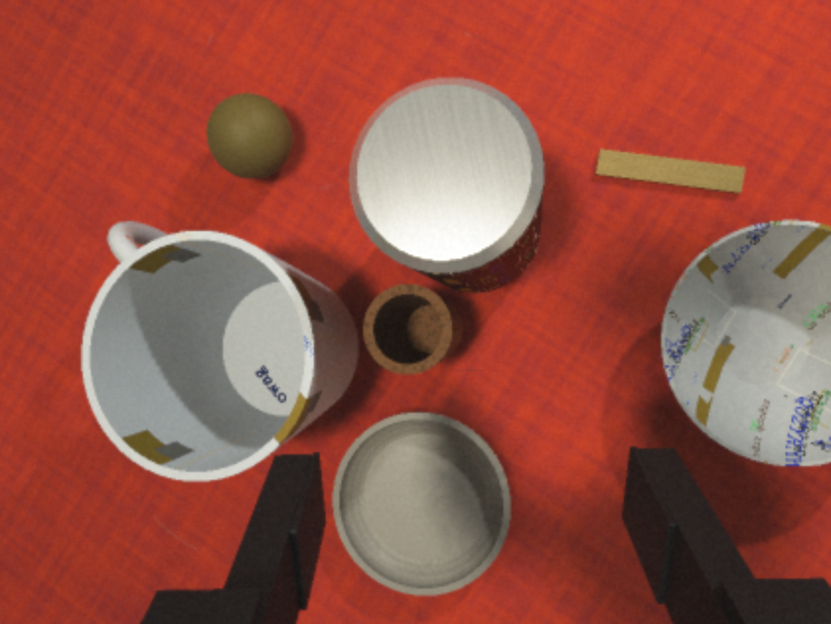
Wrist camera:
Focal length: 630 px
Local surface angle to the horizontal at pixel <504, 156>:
0 degrees
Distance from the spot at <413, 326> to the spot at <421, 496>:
3 inches
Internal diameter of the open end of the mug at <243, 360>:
4 inches
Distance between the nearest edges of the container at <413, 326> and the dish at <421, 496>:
1 inch
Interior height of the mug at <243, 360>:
4 inches
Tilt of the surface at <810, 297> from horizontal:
41 degrees
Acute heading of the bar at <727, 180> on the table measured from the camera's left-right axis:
10 degrees
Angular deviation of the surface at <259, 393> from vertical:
89 degrees
